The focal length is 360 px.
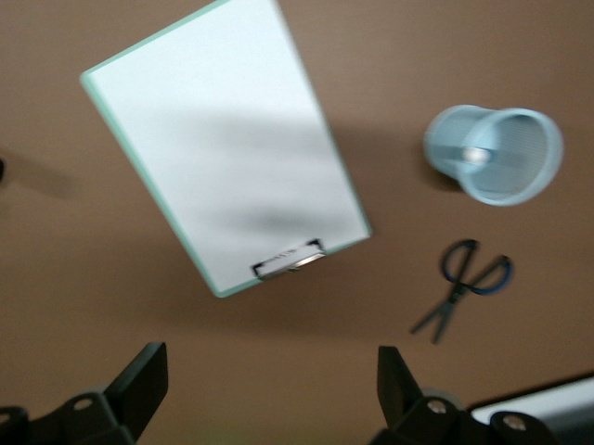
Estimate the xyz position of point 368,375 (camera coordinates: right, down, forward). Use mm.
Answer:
(104, 228, 539)

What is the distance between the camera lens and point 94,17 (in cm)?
37.0

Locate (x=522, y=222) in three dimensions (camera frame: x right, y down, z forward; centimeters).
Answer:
(28.6, -0.3, 45.8)

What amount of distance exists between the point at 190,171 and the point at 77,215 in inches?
6.20

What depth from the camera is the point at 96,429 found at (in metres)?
0.089

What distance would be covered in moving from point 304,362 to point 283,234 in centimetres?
20.7

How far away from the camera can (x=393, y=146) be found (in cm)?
42.2

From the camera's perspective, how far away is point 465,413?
0.104 m

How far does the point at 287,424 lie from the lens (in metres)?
0.572

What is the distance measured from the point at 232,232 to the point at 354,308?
19.8 cm

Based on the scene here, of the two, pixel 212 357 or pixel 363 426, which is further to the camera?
pixel 363 426

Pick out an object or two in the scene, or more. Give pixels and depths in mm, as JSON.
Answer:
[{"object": "clipboard", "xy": [223, 138], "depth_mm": 414}]

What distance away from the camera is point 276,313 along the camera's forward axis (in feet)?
1.638

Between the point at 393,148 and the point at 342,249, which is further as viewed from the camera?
the point at 342,249

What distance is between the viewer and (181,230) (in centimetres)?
45.3

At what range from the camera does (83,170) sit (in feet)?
1.396

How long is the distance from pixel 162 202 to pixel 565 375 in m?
0.639

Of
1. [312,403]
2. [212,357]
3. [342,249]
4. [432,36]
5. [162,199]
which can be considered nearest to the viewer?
[432,36]
